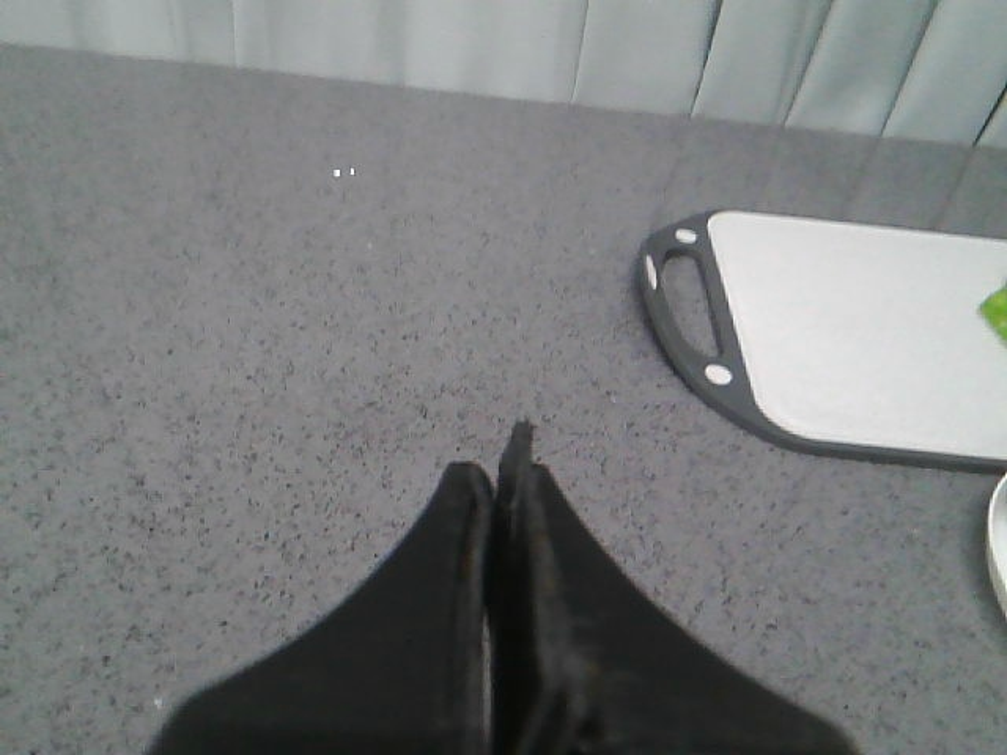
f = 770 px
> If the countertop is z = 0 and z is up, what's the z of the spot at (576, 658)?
Measured up from the countertop, the spot at (576, 658) is at 9.2 inches.
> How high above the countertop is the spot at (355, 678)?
Relative to the countertop, the height of the spot at (355, 678) is 9.3 inches.
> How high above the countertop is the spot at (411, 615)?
Relative to the countertop, the height of the spot at (411, 615) is 9.0 inches.
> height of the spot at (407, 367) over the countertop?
Measured up from the countertop, the spot at (407, 367) is at 0.0 inches.
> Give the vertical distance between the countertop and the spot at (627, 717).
Measured up from the countertop, the spot at (627, 717) is at 9.5 inches.
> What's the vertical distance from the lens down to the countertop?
The lens's height over the countertop is 11.7 inches.
